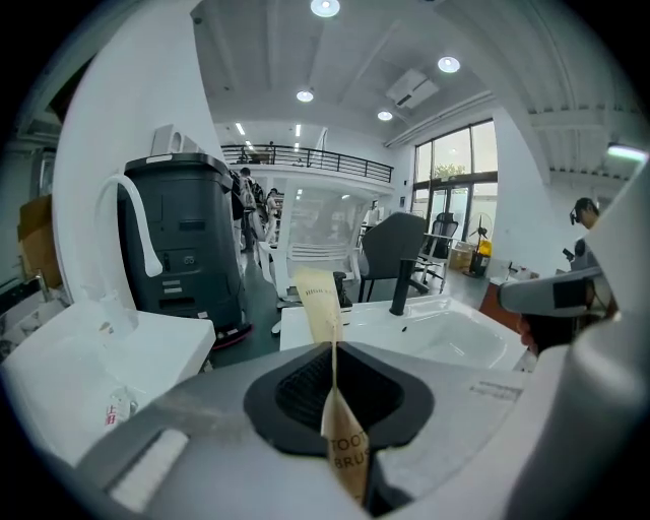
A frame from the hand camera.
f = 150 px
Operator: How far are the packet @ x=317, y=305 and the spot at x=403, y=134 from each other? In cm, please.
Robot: approximately 643.3 centimetres
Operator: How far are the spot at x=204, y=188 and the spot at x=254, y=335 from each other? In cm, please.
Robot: approximately 85.5 centimetres
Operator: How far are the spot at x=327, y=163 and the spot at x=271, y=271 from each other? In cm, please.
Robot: approximately 563.3 centimetres
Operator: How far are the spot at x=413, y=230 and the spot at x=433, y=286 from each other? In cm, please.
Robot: approximately 165.8 centimetres
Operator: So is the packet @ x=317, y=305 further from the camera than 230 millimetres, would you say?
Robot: no
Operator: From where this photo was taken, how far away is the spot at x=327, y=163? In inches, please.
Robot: approximately 198.1 inches
